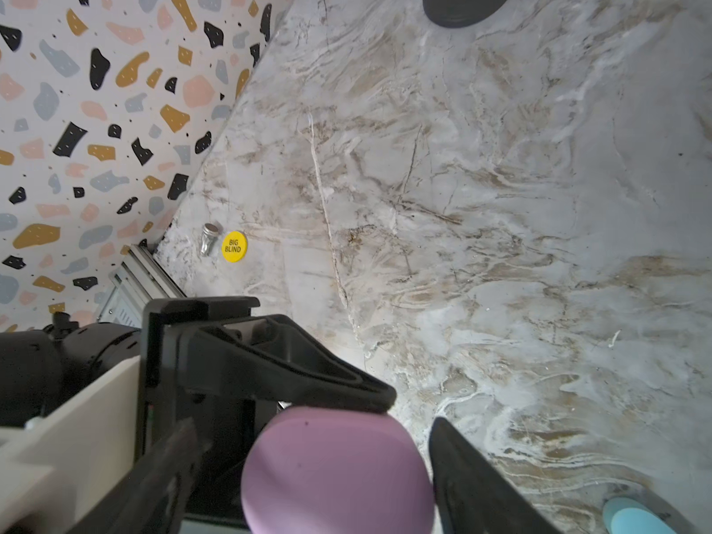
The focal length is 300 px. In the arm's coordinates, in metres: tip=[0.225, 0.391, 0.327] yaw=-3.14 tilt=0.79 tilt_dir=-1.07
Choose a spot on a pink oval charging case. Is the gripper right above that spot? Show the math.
Pink oval charging case: at (335, 472)
Where the gripper would land: (314, 435)
Error right in the picture ≈ 0.008 m
Error up in the picture ≈ -0.008 m
Picture right, in the arm's axes = (cos(yaw), sin(yaw)) = (cos(-3.14), sin(-3.14)) = (-1.000, -0.002)
Picture up, in the arm's axes = (-sin(yaw), cos(yaw)) = (0.002, -1.000)
Move = error right * picture right + error up * picture up = 0.008 * (-1.000, -0.002) + (-0.008) * (0.002, -1.000) = (-0.008, 0.008) m
Target = tip + move = (0.225, 0.391) + (-0.008, 0.008) = (0.217, 0.399) m
Length of the move = sqrt((-0.008)^2 + 0.008^2) = 0.011 m
Lined up (within 0.02 m)? 0.011 < 0.02, so yes
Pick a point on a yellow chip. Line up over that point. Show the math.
Yellow chip: at (233, 247)
Where the gripper would land: (314, 435)
Error right in the picture ≈ -0.289 m
Error up in the picture ≈ 0.162 m
Picture right, in the arm's axes = (cos(yaw), sin(yaw)) = (cos(-3.14), sin(-3.14)) = (-1.000, -0.002)
Picture up, in the arm's axes = (-sin(yaw), cos(yaw)) = (0.002, -1.000)
Move = error right * picture right + error up * picture up = -0.289 * (-1.000, -0.002) + 0.162 * (0.002, -1.000) = (0.289, -0.161) m
Target = tip + move = (0.225, 0.391) + (0.289, -0.161) = (0.514, 0.230) m
Length of the move = sqrt(0.289^2 + (-0.161)^2) = 0.331 m
Lined up already (within 0.02 m)? 0.331 >= 0.02, so no
